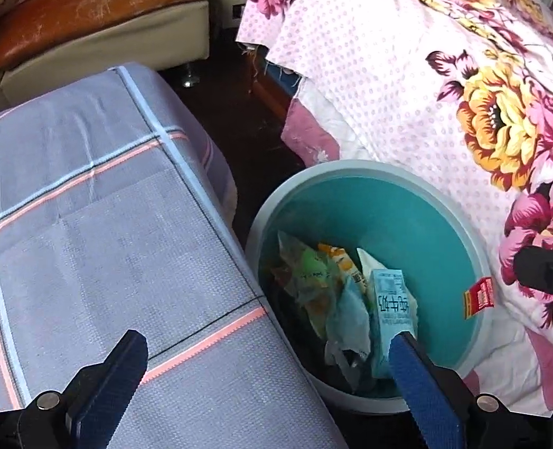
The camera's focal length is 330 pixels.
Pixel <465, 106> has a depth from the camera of 10.7 in.
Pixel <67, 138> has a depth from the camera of 9.1 in.
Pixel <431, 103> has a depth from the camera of 11.8 in.
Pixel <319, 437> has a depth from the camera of 5.5 in.
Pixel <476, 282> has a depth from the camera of 10.6 in.
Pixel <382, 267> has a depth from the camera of 15.9 in.
